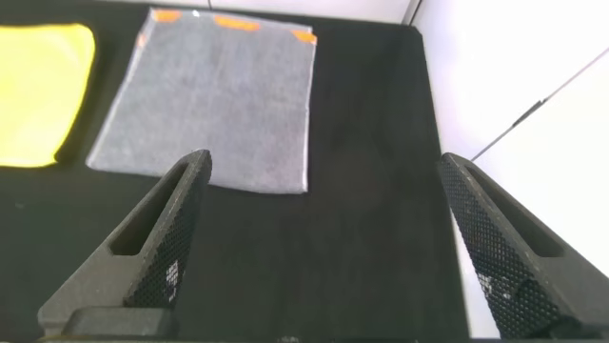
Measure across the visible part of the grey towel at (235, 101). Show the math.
Physical span ≈ 31.7 cm
Opposite edges: (122, 86), (308, 112)
Apparent span = √((308 − 122)² + (112 − 86)²) = 188 px
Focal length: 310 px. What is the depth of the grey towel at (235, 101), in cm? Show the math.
Distance from the camera = focal length × physical span ÷ apparent span = 310 × 31.7 ÷ 188 = 52.3 cm
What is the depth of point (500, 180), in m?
0.374
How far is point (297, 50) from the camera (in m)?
0.579
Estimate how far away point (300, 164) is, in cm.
48.4
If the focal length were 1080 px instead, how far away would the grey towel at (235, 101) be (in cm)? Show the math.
Distance from the camera = focal length × physical span ÷ apparent span = 1080 × 31.7 ÷ 188 = 182.1 cm
